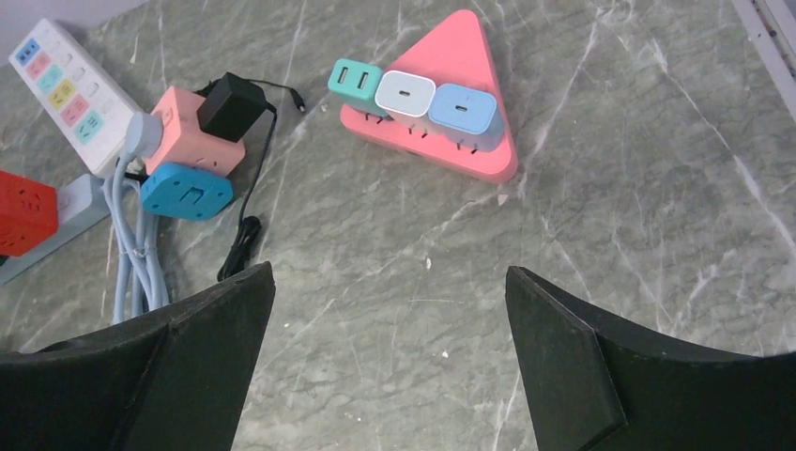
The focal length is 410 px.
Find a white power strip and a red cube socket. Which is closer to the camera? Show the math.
White power strip: pixel (89, 107), depth ≈ 45.8 cm
Red cube socket: pixel (28, 201), depth ≈ 40.3 cm
Comparison: 40.3 < 45.8
Answer: red cube socket
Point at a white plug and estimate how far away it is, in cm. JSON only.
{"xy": [405, 93], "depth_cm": 27.4}
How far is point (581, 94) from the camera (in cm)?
31.8
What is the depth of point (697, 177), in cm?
27.6
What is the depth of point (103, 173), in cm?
42.4
